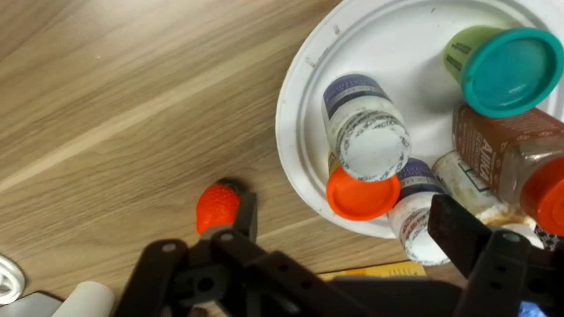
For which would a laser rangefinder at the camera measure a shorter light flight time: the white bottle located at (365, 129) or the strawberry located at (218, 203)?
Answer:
The white bottle
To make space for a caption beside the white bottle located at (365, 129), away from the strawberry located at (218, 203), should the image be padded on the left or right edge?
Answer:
Right
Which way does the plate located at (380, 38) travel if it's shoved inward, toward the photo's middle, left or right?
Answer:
Left
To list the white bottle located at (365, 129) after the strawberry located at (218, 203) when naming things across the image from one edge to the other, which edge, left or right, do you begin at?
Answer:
Left
